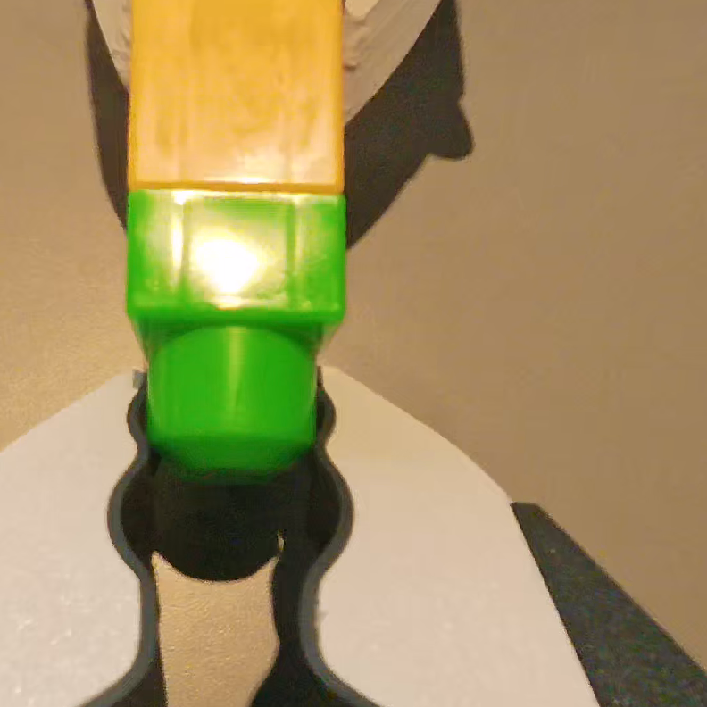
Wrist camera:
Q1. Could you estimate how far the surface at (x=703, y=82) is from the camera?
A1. roughly 23.5 centimeters

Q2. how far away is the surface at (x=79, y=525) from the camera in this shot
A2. roughly 8.2 centimeters

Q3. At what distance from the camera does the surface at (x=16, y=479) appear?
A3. roughly 8.9 centimeters

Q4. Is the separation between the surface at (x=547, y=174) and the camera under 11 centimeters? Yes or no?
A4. no

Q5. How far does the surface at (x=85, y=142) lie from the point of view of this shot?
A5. roughly 17.7 centimeters

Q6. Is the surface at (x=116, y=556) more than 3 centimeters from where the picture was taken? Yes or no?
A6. yes

